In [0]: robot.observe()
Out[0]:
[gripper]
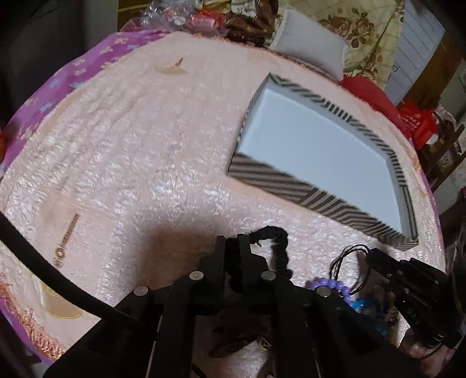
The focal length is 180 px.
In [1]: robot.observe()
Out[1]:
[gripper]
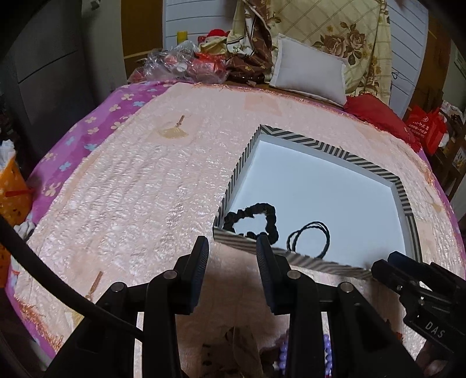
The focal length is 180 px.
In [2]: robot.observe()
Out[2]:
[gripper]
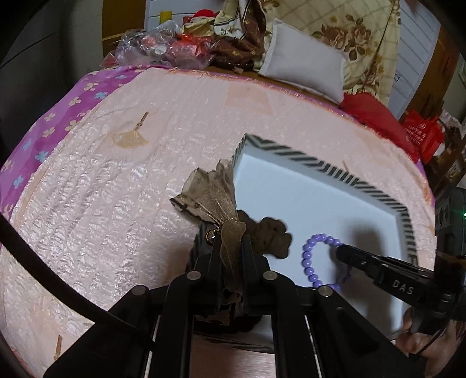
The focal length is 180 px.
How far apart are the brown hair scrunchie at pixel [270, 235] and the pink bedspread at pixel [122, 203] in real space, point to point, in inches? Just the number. 7
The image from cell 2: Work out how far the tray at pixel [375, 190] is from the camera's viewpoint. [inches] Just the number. 9
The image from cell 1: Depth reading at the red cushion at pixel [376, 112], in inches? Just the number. 21
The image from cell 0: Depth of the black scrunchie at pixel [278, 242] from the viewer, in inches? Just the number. 6
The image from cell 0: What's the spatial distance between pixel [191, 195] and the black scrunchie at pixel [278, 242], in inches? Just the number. 4
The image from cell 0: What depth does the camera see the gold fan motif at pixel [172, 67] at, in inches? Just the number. 11
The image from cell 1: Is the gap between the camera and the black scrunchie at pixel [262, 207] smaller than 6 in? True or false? False
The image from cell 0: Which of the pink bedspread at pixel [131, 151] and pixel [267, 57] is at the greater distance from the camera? pixel [267, 57]
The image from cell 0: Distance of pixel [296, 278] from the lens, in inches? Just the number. 6
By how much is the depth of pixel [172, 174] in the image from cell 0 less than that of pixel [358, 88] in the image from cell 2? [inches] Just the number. 19
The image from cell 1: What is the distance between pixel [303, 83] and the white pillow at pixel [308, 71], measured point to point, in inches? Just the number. 3
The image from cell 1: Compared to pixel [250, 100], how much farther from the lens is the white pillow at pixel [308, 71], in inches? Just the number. 7
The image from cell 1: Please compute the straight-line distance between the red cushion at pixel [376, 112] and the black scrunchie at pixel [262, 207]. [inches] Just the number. 30
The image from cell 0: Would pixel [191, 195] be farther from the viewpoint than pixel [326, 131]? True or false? False
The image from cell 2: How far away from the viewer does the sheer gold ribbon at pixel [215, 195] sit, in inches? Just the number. 6
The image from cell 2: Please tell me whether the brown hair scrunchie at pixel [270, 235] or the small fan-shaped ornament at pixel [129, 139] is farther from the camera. small fan-shaped ornament
